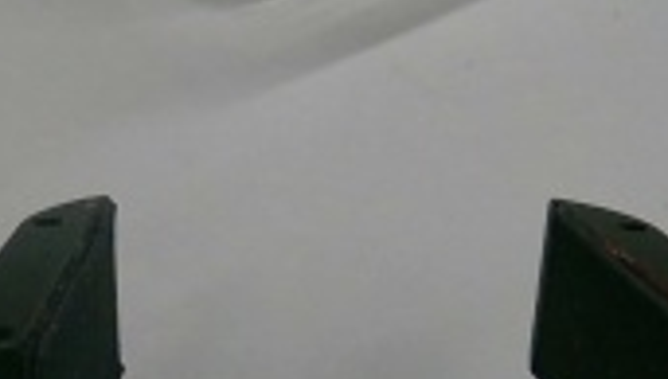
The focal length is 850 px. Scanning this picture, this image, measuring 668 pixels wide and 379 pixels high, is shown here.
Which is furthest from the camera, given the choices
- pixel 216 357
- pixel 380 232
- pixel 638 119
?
pixel 638 119

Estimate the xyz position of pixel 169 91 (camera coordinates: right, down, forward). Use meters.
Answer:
(-0.041, -0.024, 0.208)

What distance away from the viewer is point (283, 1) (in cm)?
23.6

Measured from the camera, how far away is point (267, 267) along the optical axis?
0.581 feet

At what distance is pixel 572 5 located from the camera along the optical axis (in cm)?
24.9

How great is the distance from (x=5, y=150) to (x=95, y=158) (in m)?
0.021

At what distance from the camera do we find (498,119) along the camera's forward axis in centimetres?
21.5

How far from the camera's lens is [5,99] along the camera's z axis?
0.658ft

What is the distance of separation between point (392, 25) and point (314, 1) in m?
0.023

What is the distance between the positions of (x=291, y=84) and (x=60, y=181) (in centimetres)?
6.3

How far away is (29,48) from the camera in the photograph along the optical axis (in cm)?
21.3

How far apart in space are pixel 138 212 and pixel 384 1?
0.326ft

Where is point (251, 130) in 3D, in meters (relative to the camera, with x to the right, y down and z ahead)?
(-0.020, -0.014, 0.203)

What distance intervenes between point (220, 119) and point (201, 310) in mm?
55

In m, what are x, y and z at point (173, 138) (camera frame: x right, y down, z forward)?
(-0.038, -0.012, 0.198)

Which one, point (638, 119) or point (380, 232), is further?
point (638, 119)

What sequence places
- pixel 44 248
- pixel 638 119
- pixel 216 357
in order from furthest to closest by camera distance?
pixel 638 119, pixel 216 357, pixel 44 248

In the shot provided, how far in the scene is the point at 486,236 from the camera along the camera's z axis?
0.190 meters

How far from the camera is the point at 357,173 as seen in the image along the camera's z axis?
0.198m

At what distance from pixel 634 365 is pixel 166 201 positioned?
0.122 m

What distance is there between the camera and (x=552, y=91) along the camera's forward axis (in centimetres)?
22.4

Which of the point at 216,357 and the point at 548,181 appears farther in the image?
the point at 548,181
